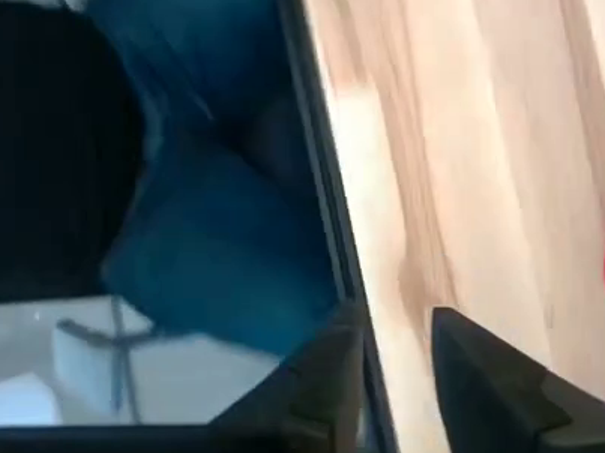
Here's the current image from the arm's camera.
Question: Which of pixel (425, 327) or pixel (347, 401) is the shorter distance from the camera? Format: JSON
Answer: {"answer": "pixel (347, 401)"}

Question: Looking at this photo, is pixel (472, 149) or pixel (488, 419) farther from where the picture was taken? Format: JSON
Answer: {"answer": "pixel (472, 149)"}

Question: Checking: how far is pixel (328, 162) from my camera right now (millimeters)? Format: JSON
Answer: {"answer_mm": 284}

Question: From the camera, how far is pixel (401, 249) (millimeters)? Format: JSON
Answer: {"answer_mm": 254}

